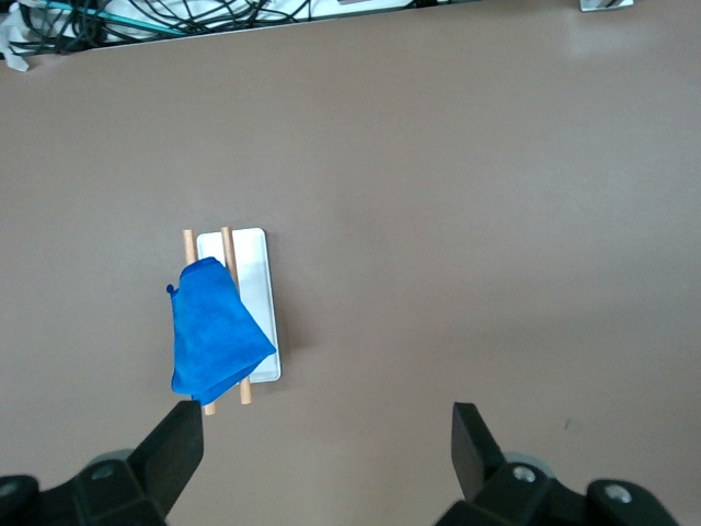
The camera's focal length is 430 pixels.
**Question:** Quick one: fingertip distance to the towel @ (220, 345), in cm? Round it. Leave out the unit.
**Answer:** 40

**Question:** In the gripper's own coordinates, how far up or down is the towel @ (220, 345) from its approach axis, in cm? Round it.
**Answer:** 7 down

